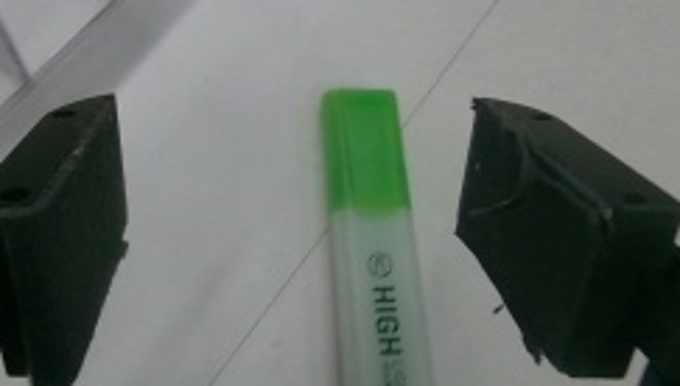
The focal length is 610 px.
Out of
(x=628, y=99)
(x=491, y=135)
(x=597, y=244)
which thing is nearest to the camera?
(x=597, y=244)

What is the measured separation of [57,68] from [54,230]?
13.2 centimetres

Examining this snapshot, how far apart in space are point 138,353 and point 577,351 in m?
0.120

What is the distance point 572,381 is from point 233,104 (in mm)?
135

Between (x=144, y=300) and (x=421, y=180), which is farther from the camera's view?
(x=421, y=180)

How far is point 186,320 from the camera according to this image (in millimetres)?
172

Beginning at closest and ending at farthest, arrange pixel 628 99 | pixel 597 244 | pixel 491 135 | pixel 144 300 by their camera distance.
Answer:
pixel 597 244 → pixel 491 135 → pixel 144 300 → pixel 628 99

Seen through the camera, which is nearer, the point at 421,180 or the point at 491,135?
the point at 491,135

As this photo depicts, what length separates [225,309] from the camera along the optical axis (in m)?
0.176

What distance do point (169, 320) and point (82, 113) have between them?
89 mm

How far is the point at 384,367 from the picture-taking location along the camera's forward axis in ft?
0.546

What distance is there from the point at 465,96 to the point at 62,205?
0.163 metres

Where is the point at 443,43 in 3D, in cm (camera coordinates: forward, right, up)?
(22.2, 3.5, 5.3)

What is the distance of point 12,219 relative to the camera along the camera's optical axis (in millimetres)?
70

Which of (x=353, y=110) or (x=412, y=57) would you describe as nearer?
(x=353, y=110)

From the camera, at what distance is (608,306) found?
0.088 m

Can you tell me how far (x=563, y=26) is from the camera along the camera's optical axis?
0.776 feet

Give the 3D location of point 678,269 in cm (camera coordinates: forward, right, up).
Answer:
(8.6, 4.4, -1.0)

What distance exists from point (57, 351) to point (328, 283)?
0.111 m

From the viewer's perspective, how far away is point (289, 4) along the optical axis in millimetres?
214

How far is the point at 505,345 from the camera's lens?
191 millimetres

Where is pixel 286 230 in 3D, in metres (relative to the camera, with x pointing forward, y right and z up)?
(0.188, -0.017, -0.012)

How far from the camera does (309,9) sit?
0.215 metres
